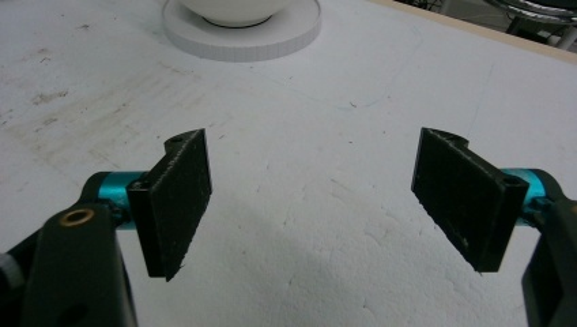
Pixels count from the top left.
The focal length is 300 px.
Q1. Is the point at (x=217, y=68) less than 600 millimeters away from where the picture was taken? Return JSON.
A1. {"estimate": true}

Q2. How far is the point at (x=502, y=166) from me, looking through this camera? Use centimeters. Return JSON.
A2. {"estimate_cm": 20.0}

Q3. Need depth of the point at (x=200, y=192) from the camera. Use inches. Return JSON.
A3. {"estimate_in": 4.1}

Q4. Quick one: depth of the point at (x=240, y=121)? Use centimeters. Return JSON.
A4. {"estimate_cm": 21.9}

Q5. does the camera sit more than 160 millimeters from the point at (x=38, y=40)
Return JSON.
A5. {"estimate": true}

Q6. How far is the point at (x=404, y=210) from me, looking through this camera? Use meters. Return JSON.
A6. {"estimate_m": 0.176}

